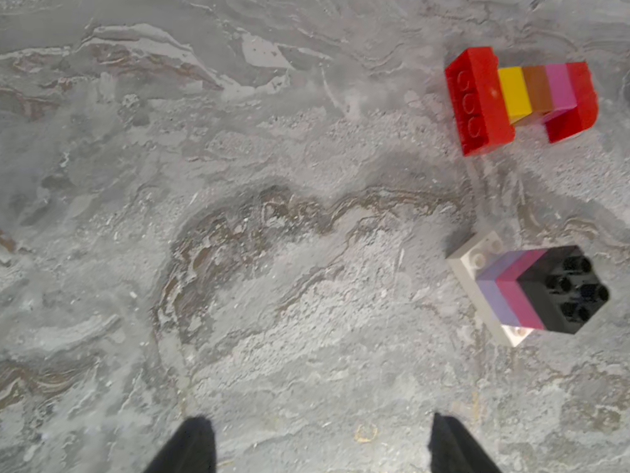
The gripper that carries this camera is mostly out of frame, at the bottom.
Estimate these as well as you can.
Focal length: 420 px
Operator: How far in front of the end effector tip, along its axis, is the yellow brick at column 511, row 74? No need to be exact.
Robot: The yellow brick at column 511, row 74: 9 in.
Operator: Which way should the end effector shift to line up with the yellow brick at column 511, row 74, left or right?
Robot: Right.
